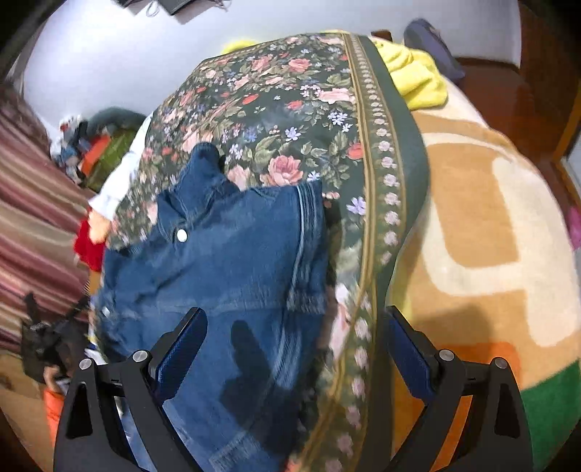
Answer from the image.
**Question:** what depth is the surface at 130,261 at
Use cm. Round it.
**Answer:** Approximately 36 centimeters

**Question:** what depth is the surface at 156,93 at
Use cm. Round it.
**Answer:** Approximately 109 centimeters

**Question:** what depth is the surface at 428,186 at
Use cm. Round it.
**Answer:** Approximately 15 centimeters

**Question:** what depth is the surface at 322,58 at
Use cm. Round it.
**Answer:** Approximately 32 centimeters

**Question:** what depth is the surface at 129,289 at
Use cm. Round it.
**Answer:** Approximately 34 centimeters

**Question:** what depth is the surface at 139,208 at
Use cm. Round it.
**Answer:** Approximately 43 centimeters

